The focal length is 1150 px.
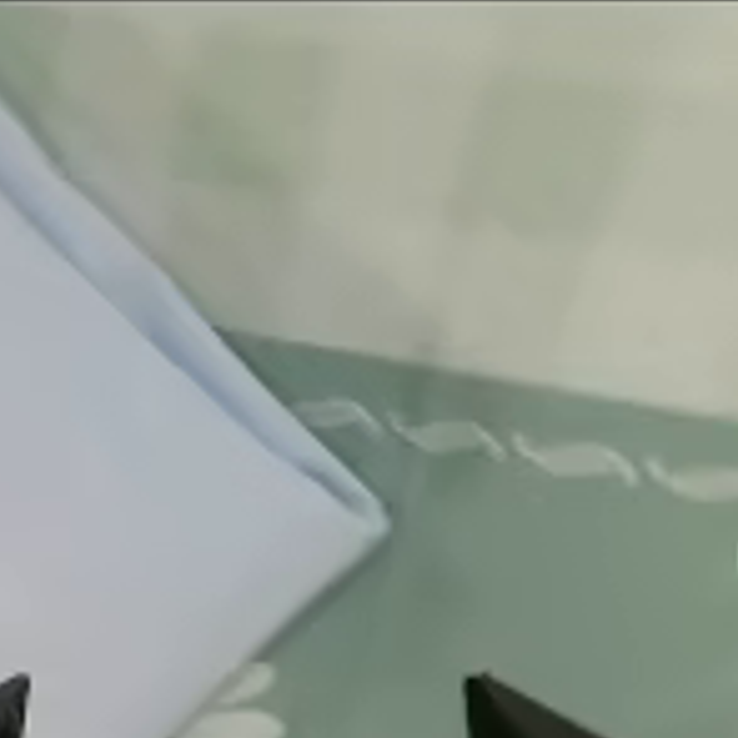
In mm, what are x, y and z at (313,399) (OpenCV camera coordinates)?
(-16, 9, 339)

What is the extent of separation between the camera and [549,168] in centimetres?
31.2

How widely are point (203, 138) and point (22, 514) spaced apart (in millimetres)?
129

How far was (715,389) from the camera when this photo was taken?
31.4cm

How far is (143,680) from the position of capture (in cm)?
35.5

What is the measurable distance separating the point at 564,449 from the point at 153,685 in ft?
0.486

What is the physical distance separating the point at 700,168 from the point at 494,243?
5.3 centimetres

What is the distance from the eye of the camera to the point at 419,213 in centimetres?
32.2

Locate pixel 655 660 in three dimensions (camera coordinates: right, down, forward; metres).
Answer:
(0.081, 0.083, 0.330)

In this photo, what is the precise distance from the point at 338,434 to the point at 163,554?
2.68 inches

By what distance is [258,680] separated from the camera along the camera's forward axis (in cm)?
36.1

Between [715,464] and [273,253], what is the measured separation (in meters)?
0.133

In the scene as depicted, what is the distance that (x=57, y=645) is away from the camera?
0.356 meters

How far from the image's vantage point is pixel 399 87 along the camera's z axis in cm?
31.6

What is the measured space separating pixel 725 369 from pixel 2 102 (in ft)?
0.714

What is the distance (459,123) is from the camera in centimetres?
31.4

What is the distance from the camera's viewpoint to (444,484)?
13.19 inches

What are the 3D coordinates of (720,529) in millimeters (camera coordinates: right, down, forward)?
(94, 44, 320)
